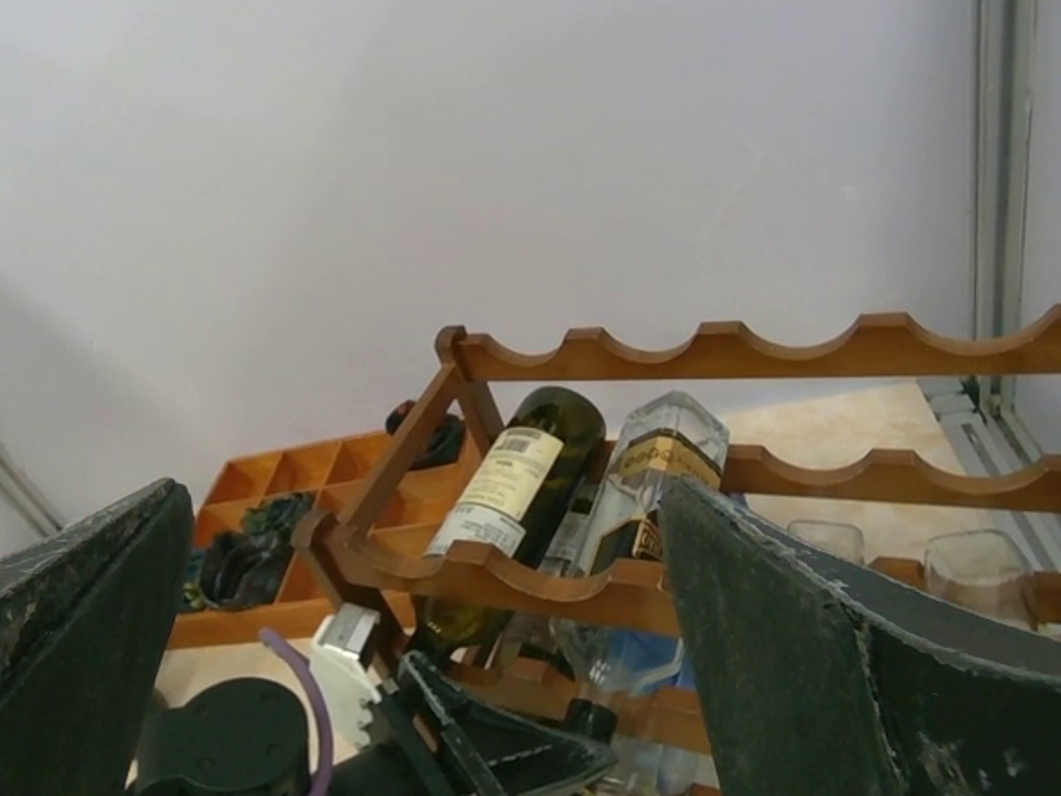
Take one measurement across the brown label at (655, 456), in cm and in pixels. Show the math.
Physical size ≈ 5.9 cm
Endpoints: (625, 453), (711, 463)
Apparent size = √((711 - 625)² + (463 - 453)²) = 87 px
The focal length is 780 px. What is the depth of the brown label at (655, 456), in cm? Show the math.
Distance from the camera = focal length × physical size / apparent size = 780 × 5.9 / 87 = 52.9 cm
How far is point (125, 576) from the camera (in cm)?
11.5
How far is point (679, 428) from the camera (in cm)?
54.2
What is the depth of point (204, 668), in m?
0.796
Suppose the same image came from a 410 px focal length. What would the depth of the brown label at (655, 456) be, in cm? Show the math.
Distance from the camera = focal length × physical size / apparent size = 410 × 5.9 / 87 = 27.8 cm
